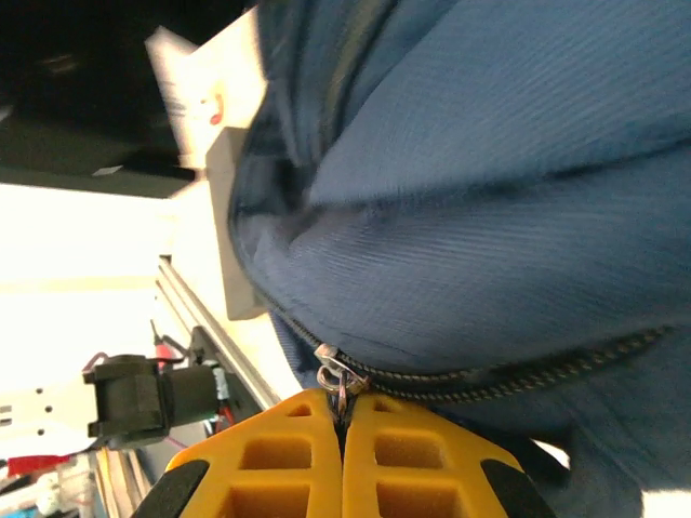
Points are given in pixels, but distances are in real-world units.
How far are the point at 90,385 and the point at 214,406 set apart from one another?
131 millimetres

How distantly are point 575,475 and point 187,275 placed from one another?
60.2cm

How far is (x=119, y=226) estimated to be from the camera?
0.670 m

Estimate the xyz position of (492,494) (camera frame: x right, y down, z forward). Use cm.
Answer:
(1.9, 3.1, 5.5)

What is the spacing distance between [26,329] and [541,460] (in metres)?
0.784

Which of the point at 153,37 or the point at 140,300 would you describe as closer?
the point at 153,37

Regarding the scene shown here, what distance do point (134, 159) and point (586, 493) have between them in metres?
0.095

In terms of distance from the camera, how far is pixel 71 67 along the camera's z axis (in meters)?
0.056

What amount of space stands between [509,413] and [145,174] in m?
0.076

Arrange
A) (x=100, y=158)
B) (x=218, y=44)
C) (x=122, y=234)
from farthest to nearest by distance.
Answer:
(x=122, y=234) → (x=218, y=44) → (x=100, y=158)

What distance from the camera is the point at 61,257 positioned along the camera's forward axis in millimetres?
639

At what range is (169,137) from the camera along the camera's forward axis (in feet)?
0.237

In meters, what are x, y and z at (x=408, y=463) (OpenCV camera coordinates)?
(0.011, 0.035, 0.073)

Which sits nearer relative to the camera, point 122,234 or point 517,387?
point 517,387

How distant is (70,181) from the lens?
0.066 metres

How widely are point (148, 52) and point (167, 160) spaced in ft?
0.058

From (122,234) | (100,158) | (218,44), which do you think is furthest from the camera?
(122,234)

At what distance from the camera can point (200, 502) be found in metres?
0.054

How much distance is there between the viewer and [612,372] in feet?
0.217

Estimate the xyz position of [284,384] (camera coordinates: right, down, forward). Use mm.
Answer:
(-56, 116, 396)

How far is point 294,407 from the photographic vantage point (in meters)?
0.081

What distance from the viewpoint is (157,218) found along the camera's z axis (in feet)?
2.291
